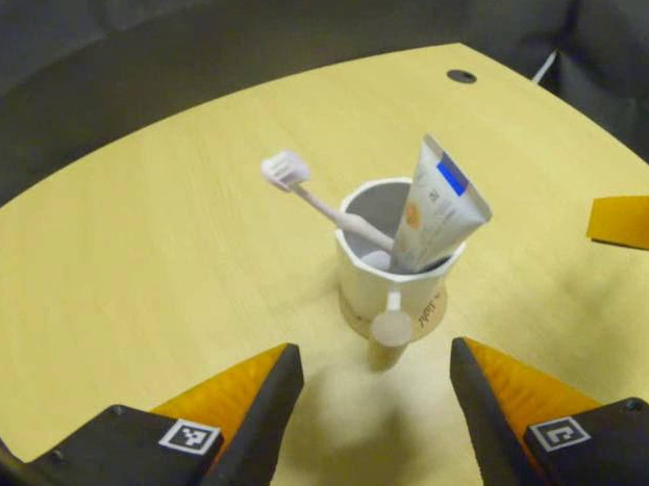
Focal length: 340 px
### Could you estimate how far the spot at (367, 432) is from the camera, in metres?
0.207 m

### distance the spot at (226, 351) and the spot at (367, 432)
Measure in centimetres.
13.0 cm

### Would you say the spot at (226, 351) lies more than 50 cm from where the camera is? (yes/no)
no

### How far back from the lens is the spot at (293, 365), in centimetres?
13.5 cm

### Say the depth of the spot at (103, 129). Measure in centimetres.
41.9 cm

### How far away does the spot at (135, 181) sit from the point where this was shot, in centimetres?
36.8 cm

